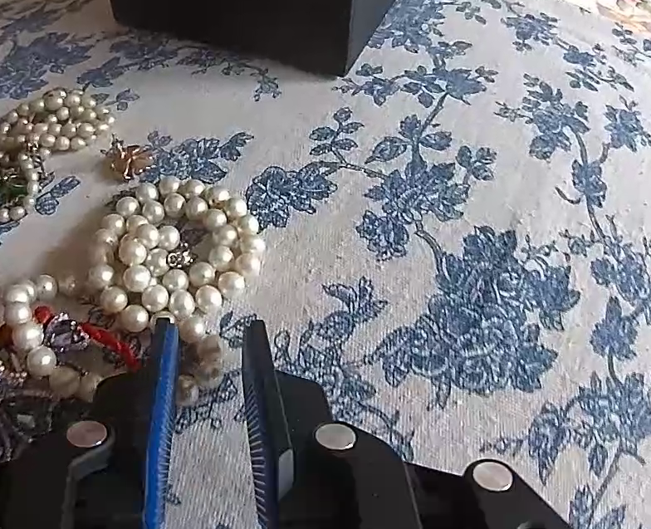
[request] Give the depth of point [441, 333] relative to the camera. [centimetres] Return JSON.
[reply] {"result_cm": 14.6}
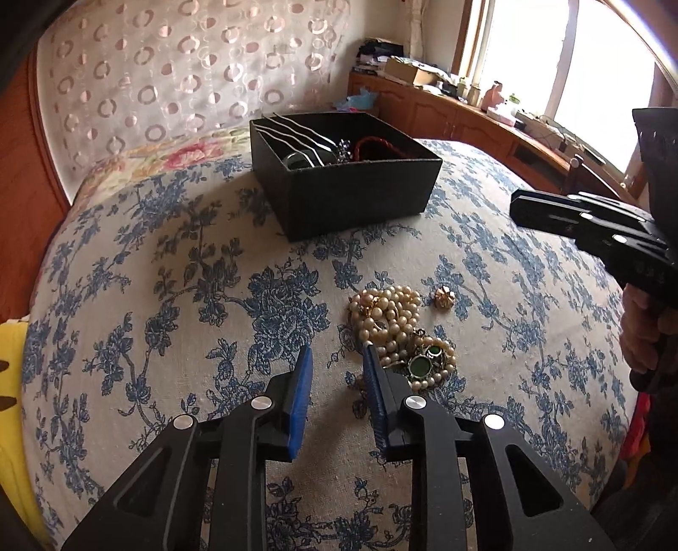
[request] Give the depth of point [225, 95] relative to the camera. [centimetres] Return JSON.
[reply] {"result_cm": 137.8}
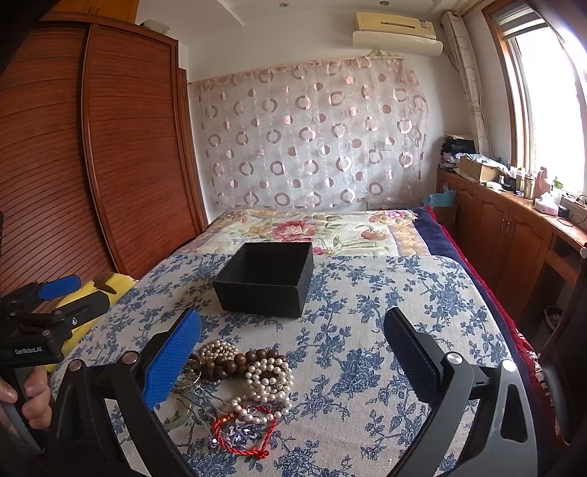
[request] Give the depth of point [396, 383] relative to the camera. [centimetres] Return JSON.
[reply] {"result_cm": 19.1}
